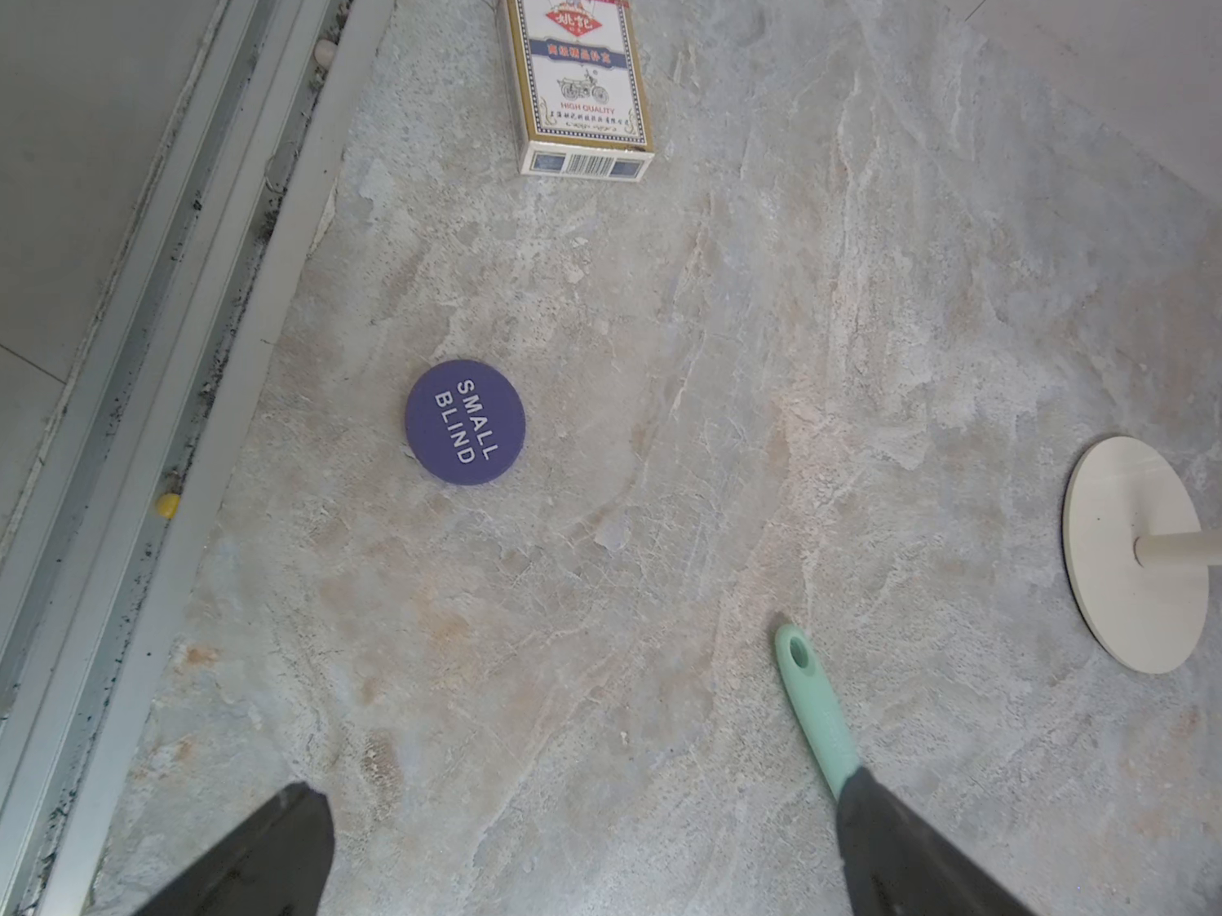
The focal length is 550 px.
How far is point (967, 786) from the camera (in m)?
0.279
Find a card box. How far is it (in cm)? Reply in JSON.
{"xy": [581, 72], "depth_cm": 23.9}
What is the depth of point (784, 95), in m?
0.301
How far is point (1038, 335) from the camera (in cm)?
34.6
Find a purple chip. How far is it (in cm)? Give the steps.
Pixel: (464, 421)
Edge pixels: (464, 360), (464, 485)
Span in pixels = 485 - 360 = 125 px
Real span ~ 4.7 cm
Depth = focal length * real span / span in pixels = 550 * 4.7 / 125 = 20.7 cm
